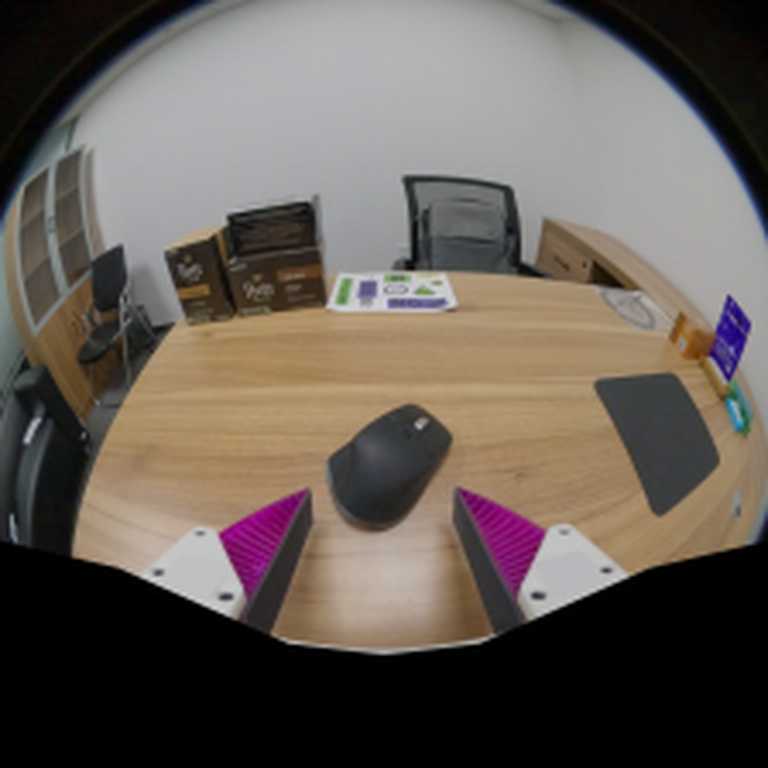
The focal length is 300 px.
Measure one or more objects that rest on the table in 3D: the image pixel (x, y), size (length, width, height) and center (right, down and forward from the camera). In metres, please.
- black computer mouse: [385, 468], [0.108, 0.073, 0.049], [0.008, 0.064, 0.231] m

